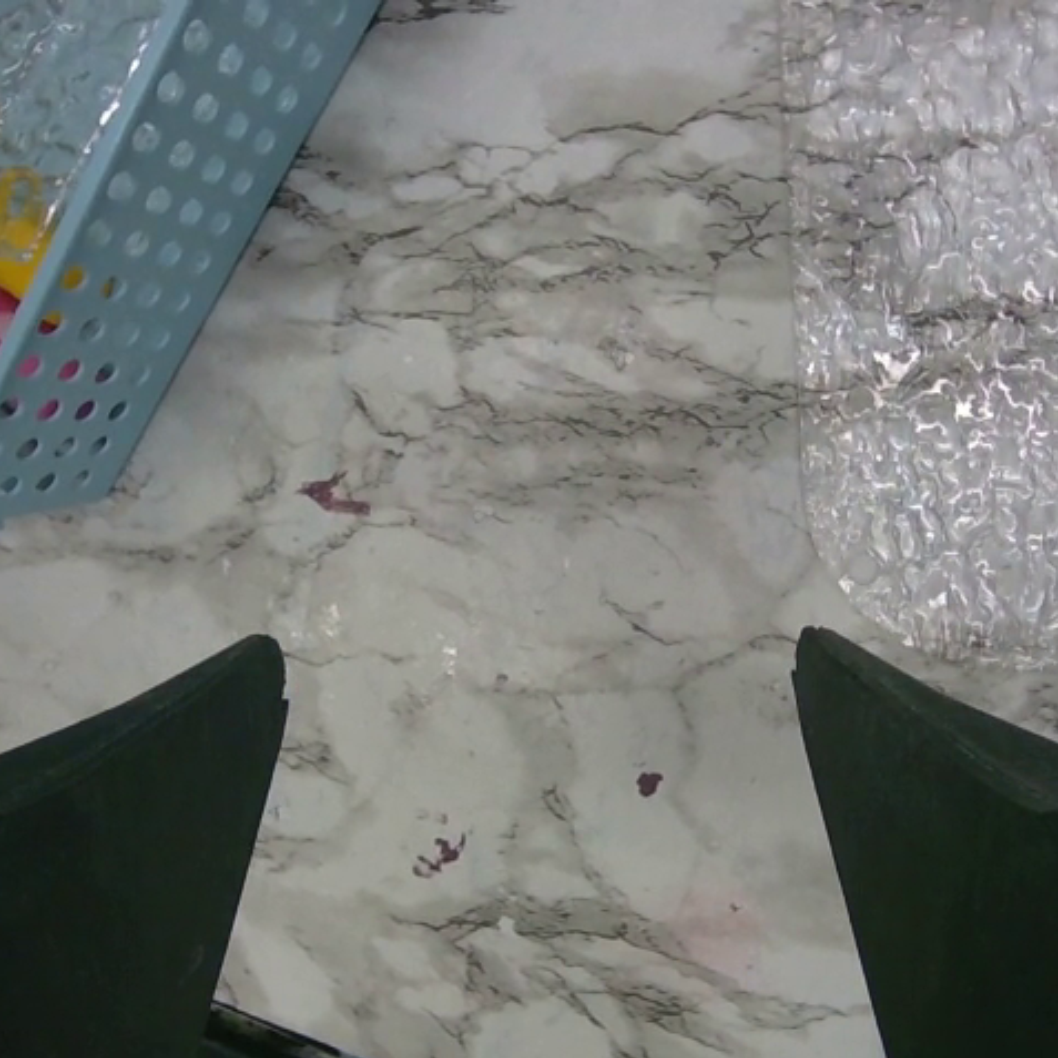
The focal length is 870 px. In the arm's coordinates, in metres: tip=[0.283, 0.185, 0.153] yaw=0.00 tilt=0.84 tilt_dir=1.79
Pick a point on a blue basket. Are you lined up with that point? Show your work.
Blue basket: pixel (234, 83)
Going straight down, the gripper lands at: (656, 576)
Error right in the picture ≈ -0.111 m
Error up in the picture ≈ 0.145 m
Picture right, in the arm's axes = (cos(yaw), sin(yaw)) = (cos(0.00), sin(0.00)) = (1.000, 0.000)
Picture up, in the arm's axes = (-sin(yaw), cos(yaw)) = (0.000, 1.000)
Move = error right × picture right + error up × picture up = -0.111 × (1.000, 0.000) + 0.145 × (0.000, 1.000) = (-0.111, 0.145) m
Goal = tip + move = (0.283, 0.185) + (-0.111, 0.145) = (0.172, 0.330) m
Distance to move = √((-0.111)² + 0.145²) = 0.183 m
Lined up (within 0.02 m)? 0.183 ≥ 0.02, so no
